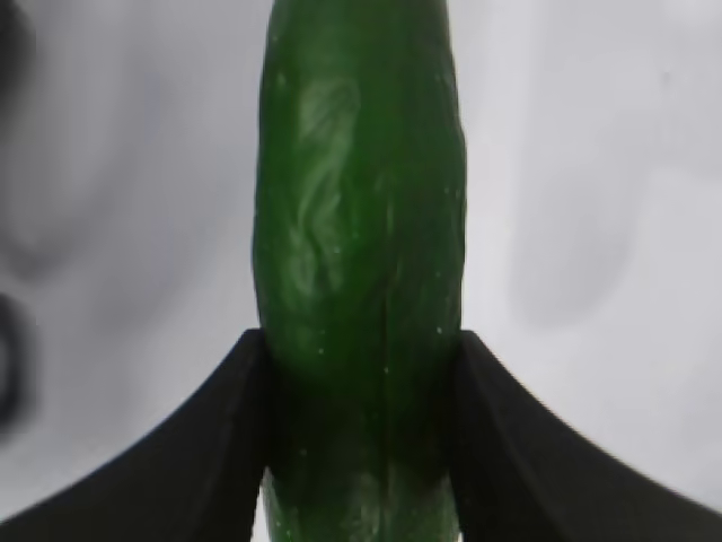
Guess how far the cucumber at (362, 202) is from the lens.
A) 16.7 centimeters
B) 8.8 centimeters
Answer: B
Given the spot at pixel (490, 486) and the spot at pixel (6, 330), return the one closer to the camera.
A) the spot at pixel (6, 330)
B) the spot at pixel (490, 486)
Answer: B
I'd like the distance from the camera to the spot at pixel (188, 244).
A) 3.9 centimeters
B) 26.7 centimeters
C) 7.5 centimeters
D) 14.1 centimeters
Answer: B
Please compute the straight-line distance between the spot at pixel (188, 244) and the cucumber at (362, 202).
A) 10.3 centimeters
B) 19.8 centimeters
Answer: B
